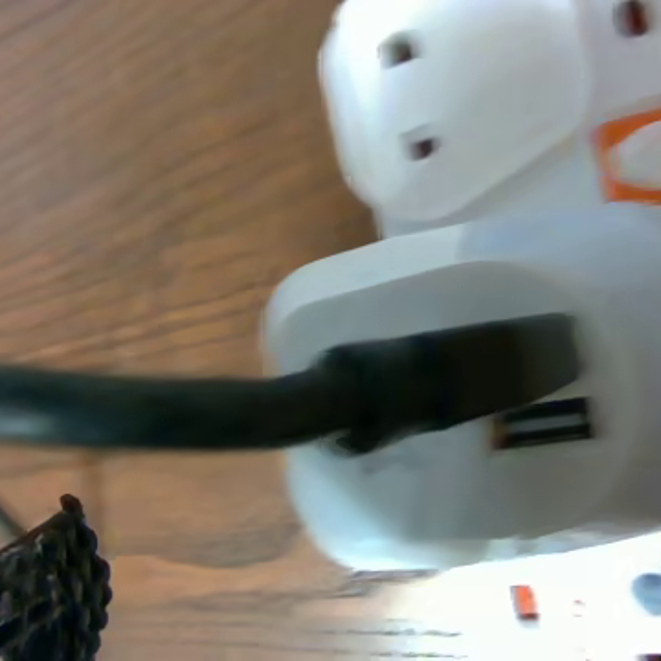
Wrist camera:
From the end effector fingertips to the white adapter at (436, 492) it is 0.8 inches.
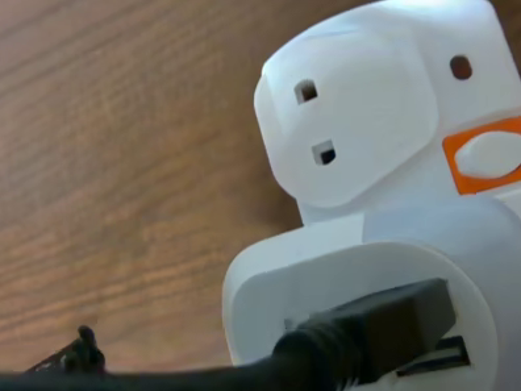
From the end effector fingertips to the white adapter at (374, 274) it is 1.2 inches.
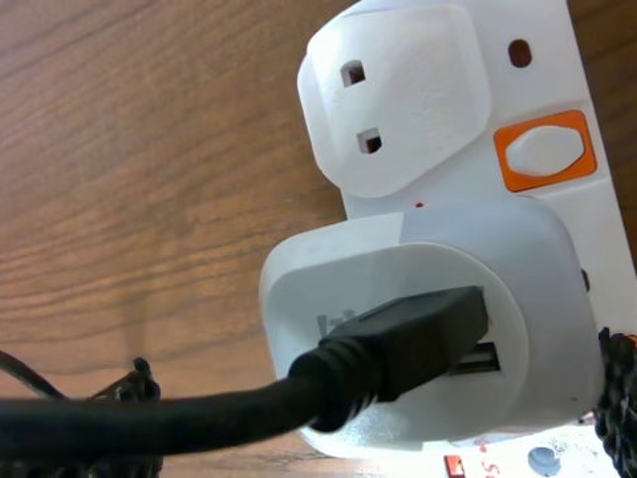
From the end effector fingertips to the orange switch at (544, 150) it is 2.8 inches.
